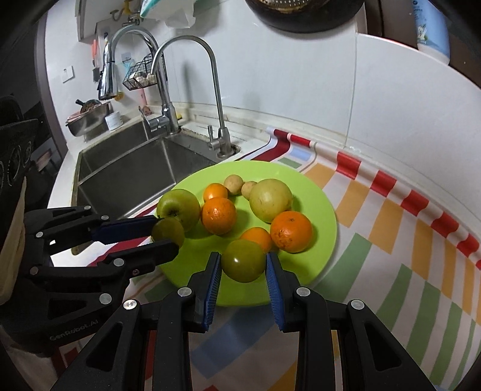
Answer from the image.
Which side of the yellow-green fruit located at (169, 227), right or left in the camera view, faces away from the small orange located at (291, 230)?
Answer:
Left.
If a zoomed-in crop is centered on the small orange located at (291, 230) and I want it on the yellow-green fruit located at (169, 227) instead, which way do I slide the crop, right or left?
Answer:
Left.
